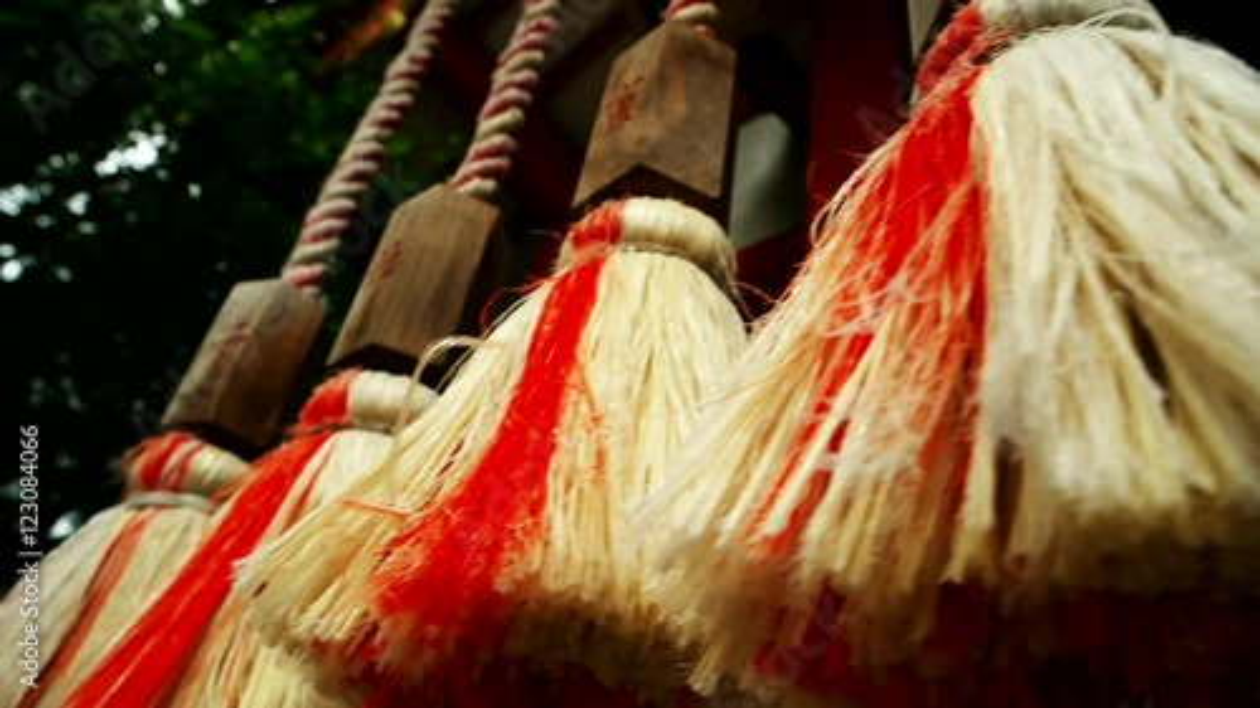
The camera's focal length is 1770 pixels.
Let me know the depth of the straw tassel near <530, 472>.
(a) 17.9 inches (b) 35.9 inches
Answer:
b
To grasp the wooden block near <666, 124>, what opening width is needed?
(a) 20.0 inches (b) 3.5 inches (c) 11.2 inches (d) 6.2 inches
Answer:
b
Give me a length estimate for the rope knot near <653, 235>.
(a) 5.5 inches (b) 3.8 inches
Answer:
b
dist the rope knot near <653, 235> to the wooden block near <666, 124>?
(a) 7.9 inches (b) 3.6 inches (c) 1.7 inches
Answer:
b
